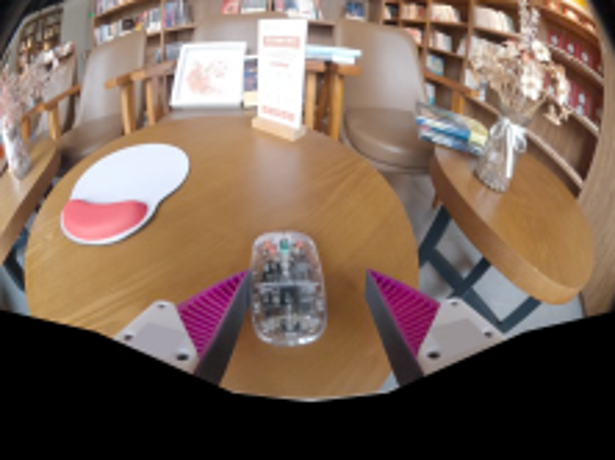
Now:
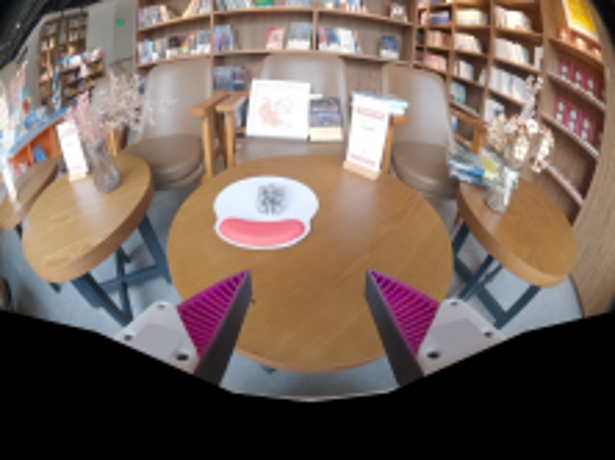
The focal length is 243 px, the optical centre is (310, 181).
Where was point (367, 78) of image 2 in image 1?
hidden
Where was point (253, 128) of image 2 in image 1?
[179, 98]
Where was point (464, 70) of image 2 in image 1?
[441, 42]
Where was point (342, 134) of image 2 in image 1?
hidden
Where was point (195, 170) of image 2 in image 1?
hidden
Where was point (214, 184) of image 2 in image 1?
[91, 159]
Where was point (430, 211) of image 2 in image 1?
[381, 187]
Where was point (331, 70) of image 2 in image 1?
hidden
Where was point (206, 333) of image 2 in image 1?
on the gripper
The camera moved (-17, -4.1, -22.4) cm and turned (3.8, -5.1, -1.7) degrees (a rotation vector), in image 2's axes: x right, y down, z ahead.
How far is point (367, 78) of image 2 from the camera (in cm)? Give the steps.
Match in image 1: hidden, so can't triangulate
Depth ≈ 226.0 cm
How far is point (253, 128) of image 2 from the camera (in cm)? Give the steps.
Match in image 1: (179, 98)
Lens distortion: too large to triangulate
Depth ≈ 113.2 cm
